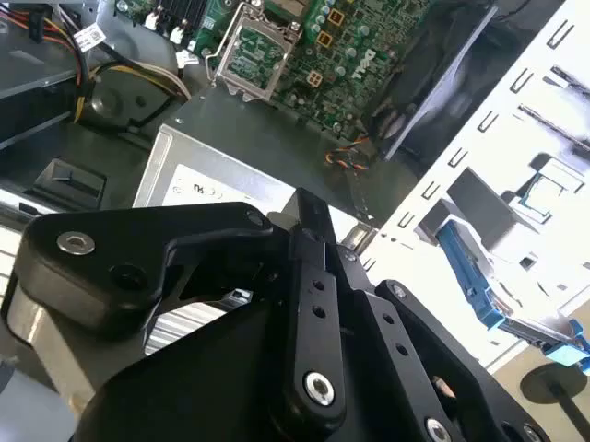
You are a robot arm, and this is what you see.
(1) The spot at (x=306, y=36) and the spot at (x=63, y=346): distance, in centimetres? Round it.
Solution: Close to 30 centimetres.
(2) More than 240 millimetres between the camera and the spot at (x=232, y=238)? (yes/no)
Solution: No.
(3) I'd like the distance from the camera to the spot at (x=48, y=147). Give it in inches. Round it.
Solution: Approximately 11 inches.
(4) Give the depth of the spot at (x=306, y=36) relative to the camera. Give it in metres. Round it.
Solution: Around 0.30 metres.
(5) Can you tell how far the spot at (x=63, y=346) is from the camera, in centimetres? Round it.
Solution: That's 6 centimetres.
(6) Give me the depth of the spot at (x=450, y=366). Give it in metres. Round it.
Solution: 0.09 metres or so.
